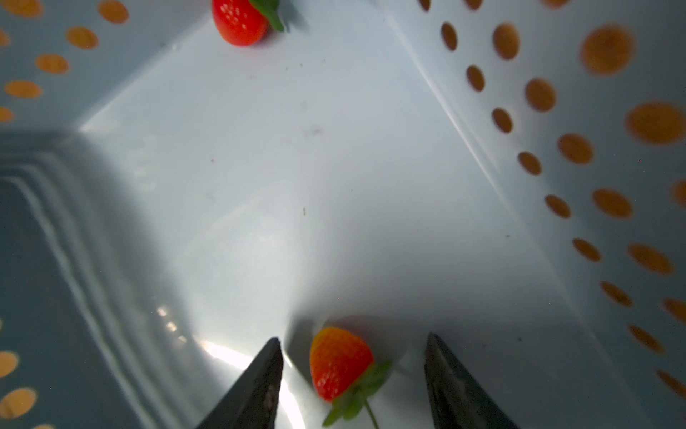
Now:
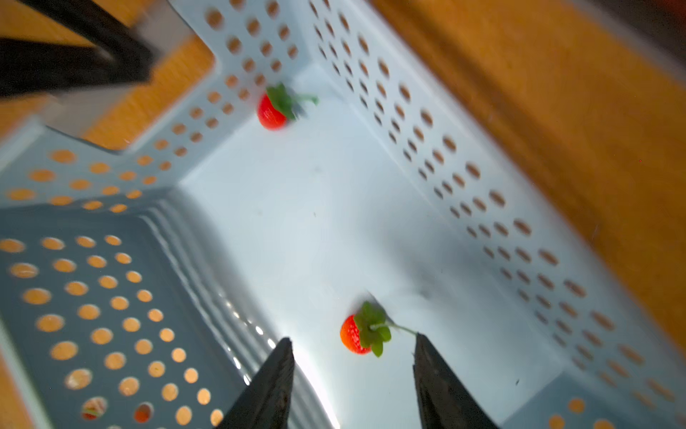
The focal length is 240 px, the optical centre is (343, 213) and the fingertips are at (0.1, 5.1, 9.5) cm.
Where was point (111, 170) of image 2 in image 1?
out of view
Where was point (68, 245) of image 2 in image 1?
out of view
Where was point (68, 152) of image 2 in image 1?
out of view
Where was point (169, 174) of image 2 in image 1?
[41, 106]
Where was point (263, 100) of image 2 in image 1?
out of view
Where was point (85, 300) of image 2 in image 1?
out of view
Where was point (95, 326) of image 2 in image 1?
out of view
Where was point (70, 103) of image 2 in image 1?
out of view
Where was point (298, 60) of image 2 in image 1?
out of view
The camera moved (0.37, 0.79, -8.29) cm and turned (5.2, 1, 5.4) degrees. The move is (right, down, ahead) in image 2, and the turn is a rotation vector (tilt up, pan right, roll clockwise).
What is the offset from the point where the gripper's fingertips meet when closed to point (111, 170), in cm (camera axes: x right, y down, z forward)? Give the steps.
Same point in image 1: out of view, so can't triangulate
Estimated depth ≈ 14.7 cm
Right of the camera ≈ -14.3 cm
Down from the camera ≈ -2.4 cm
Offset = (right, down, depth) − fingertips = (-14.3, -2.4, 14.7) − (0.1, 5.1, 9.5) = (-14.4, -7.5, 5.2) cm
Is that point where the fingertips would close? no
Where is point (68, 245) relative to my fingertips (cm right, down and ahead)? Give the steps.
Same point in image 1: out of view, so can't triangulate
Estimated depth ≈ 14.6 cm
Right of the camera ≈ -16.8 cm
Down from the camera ≈ 1.8 cm
Offset = (right, down, depth) − fingertips = (-16.8, 1.8, 14.6) − (0.1, 5.1, 9.5) = (-16.9, -3.3, 5.1) cm
Is that point where the fingertips would close? no
